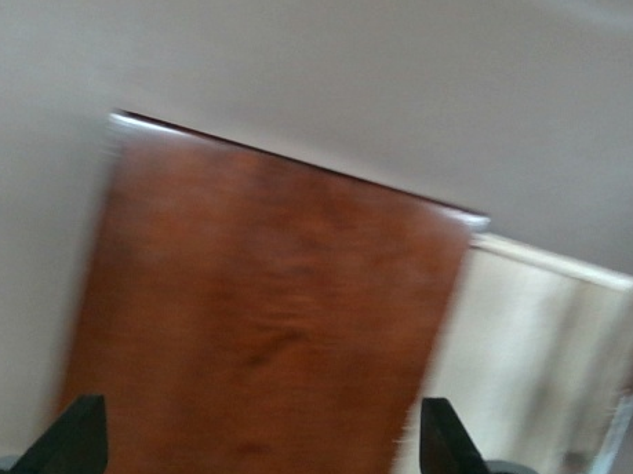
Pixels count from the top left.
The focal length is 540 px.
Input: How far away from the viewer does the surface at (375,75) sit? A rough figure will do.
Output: 56 centimetres
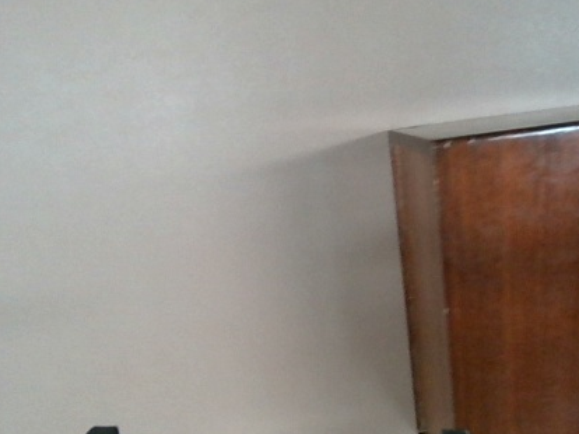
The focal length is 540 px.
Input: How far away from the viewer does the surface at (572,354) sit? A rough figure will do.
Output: 36 centimetres
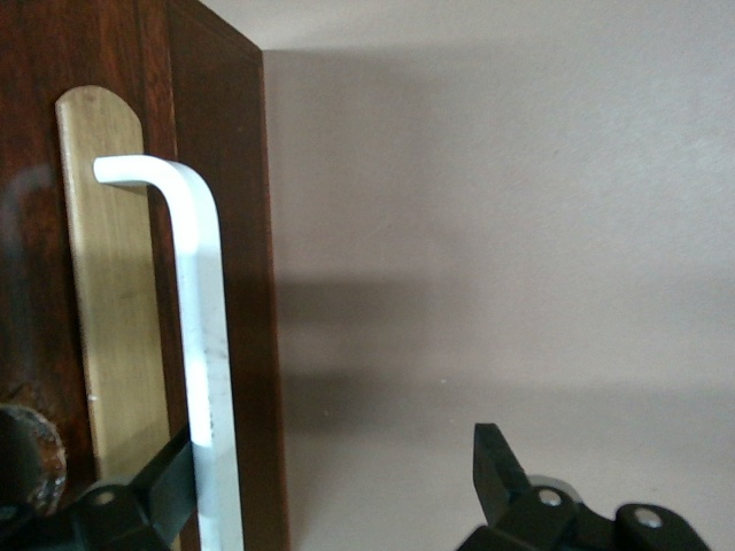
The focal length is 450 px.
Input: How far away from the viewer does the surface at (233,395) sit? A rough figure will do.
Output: 24 centimetres
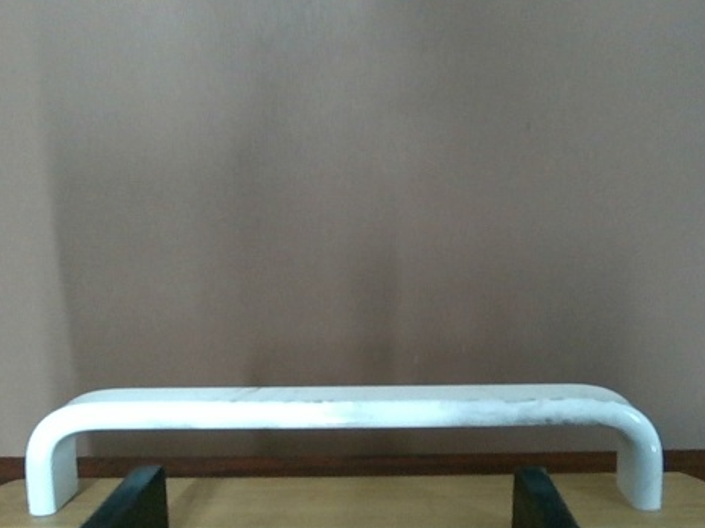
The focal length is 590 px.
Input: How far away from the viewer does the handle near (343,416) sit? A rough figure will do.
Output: 17 centimetres
